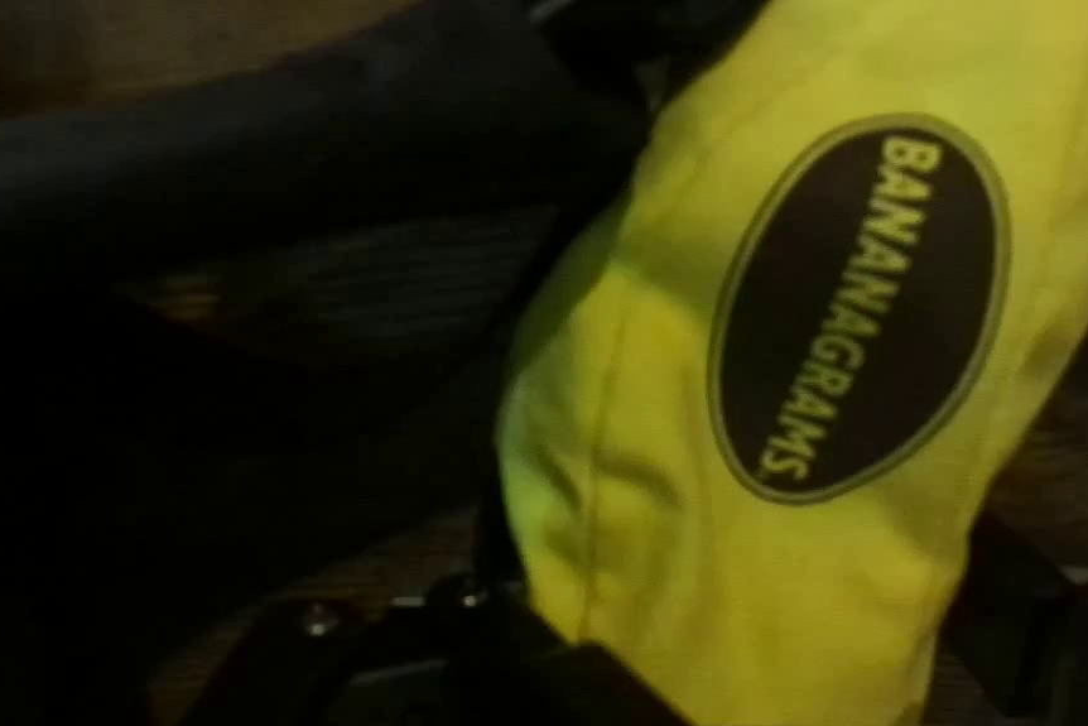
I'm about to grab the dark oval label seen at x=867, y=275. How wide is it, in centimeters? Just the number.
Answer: 3.3
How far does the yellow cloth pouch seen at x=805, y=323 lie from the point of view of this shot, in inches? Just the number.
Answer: 4.6
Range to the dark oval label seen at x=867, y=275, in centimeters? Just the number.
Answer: 11.4
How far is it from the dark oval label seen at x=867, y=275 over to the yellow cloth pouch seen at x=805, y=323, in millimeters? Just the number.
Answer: 9
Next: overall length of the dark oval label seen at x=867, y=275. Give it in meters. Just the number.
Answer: 0.050
